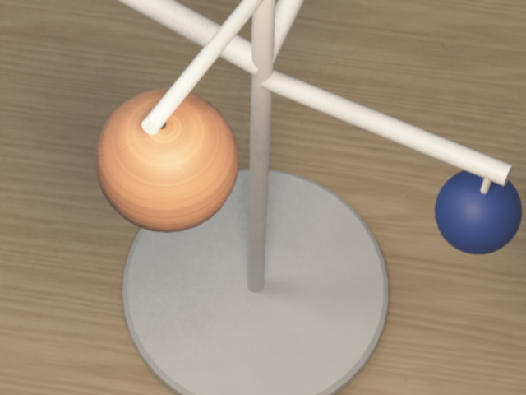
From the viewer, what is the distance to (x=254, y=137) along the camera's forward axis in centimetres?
78.3

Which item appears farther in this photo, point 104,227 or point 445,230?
point 104,227

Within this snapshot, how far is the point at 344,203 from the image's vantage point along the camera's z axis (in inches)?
38.81

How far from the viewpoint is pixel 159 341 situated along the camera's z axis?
0.945 meters

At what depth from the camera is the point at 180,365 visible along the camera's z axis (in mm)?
938

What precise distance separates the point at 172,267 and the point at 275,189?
0.263 ft

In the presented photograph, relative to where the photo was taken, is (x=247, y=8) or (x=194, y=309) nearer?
(x=247, y=8)

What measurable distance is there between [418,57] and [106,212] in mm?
225

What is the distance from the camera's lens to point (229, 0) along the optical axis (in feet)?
3.486

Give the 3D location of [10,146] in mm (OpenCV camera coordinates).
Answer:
(-157, -32, 1014)

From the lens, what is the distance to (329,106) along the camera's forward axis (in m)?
0.724

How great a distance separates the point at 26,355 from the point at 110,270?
7.2 centimetres

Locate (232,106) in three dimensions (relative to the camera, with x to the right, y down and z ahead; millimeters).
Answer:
(-19, -57, 1028)

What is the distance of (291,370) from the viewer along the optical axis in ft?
3.078

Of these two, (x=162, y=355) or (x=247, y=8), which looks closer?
(x=247, y=8)

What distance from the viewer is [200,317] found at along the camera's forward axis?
0.952 meters

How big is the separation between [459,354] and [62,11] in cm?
34.0

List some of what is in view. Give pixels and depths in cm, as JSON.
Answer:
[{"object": "ball", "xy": [477, 214], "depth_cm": 72.5}]
